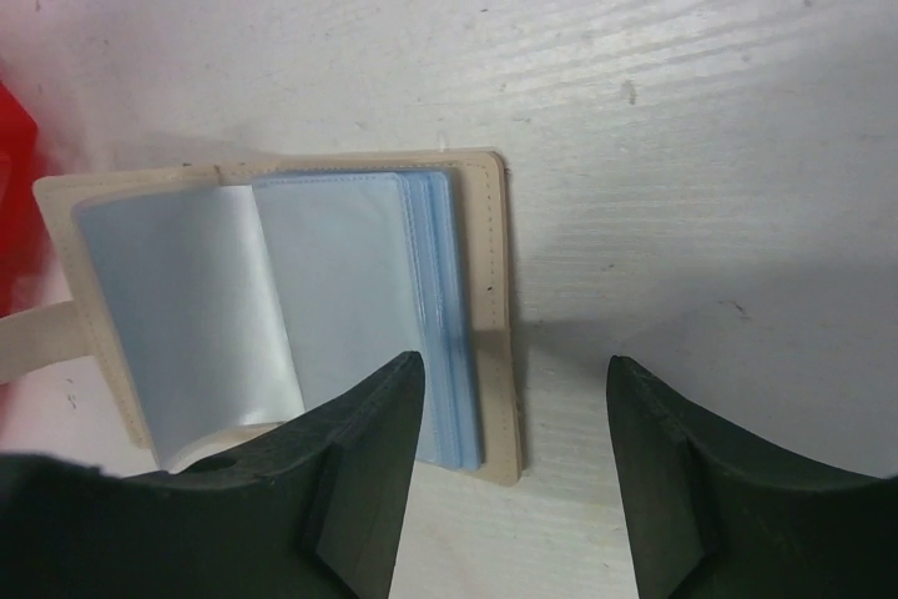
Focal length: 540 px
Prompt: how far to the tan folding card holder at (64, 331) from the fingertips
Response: Straight-line range from the fingertips to the tan folding card holder: 0.16 metres.

